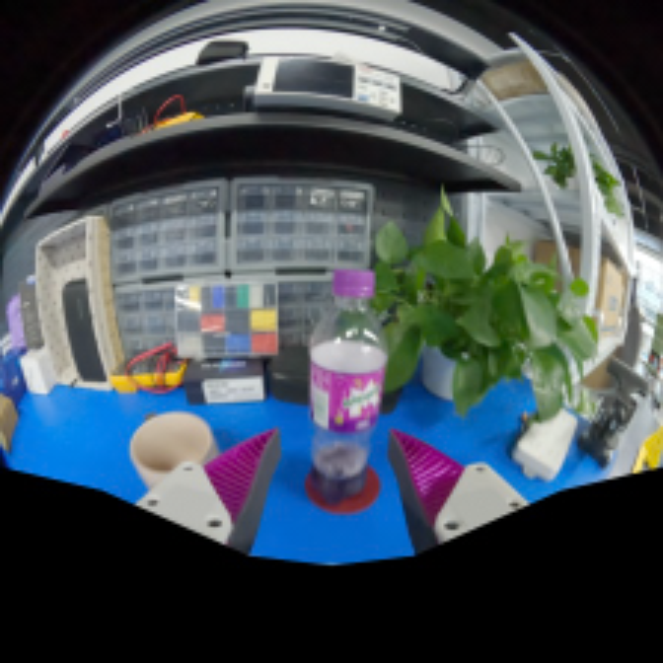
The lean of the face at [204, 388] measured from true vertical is 1 degree.
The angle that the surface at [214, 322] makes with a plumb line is 15 degrees.
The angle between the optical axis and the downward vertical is 69 degrees.
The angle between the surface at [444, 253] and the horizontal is 46 degrees.
